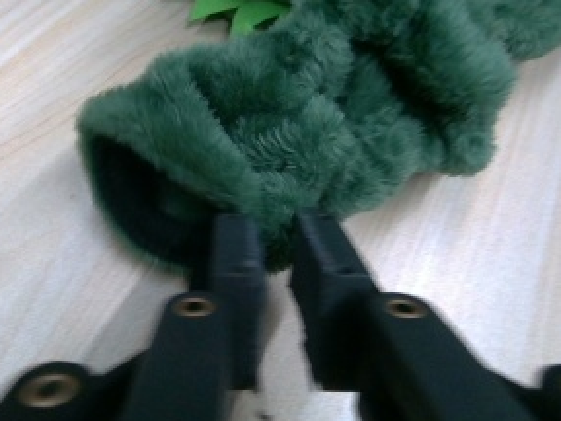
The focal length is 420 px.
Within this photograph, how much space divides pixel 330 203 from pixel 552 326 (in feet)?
0.282

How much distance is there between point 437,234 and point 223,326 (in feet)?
0.321

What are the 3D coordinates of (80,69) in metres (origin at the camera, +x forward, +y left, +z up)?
(0.137, 0.068, 0.048)

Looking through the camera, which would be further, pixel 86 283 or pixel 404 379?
pixel 86 283

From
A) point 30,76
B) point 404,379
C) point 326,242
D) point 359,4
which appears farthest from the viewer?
point 30,76

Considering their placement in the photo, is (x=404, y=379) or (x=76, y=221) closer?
(x=404, y=379)

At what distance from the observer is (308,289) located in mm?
82

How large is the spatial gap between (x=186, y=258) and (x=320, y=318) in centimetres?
3.6

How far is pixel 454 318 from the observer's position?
12.9cm

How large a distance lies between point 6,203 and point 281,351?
8.7 centimetres

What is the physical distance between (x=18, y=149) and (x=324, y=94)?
9.1 cm

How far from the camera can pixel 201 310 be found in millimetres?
66

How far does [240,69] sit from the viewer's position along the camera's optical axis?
0.101 m

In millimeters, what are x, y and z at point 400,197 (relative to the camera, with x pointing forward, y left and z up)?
(144, -39, 4)

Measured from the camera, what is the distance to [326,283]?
0.244 ft

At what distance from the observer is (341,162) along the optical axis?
107 mm

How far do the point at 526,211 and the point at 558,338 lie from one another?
0.139 feet

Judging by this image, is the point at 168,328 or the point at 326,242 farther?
the point at 326,242

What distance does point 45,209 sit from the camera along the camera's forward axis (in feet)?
0.372

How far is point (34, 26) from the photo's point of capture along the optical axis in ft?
0.462

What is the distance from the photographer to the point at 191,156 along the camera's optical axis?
0.089m

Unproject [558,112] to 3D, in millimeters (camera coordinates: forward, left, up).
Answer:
(181, -110, 39)

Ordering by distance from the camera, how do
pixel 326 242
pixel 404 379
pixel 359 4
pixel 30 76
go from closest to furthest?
pixel 404 379 < pixel 326 242 < pixel 359 4 < pixel 30 76
